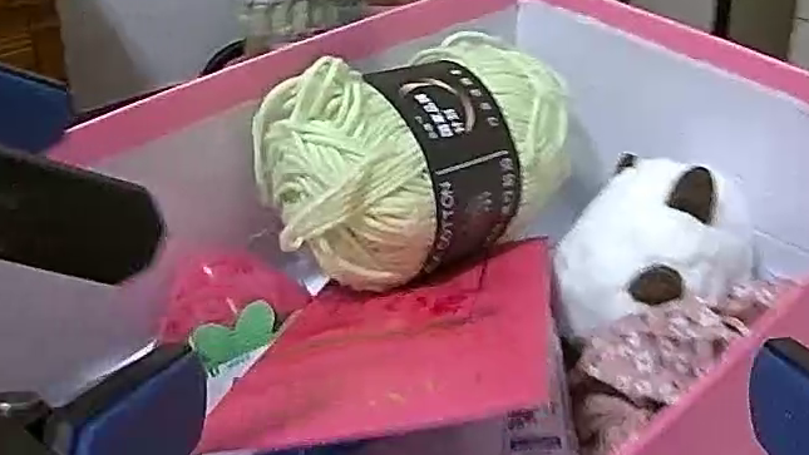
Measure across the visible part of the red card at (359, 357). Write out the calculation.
True size ≈ 8.8 cm
Edge pixels: (238, 380), (551, 321)
Size in the image = √((551 - 238)² + (380 - 321)²) = 319 px
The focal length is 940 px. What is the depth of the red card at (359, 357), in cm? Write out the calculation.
Depth = focal length × true size / size in the image = 940 × 8.8 / 319 = 25.9 cm
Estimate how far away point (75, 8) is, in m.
1.52
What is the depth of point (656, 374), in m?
0.28
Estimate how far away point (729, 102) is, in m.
0.35
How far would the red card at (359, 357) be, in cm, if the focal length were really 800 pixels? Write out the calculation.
Depth = focal length × true size / size in the image = 800 × 8.8 / 319 = 22.1 cm
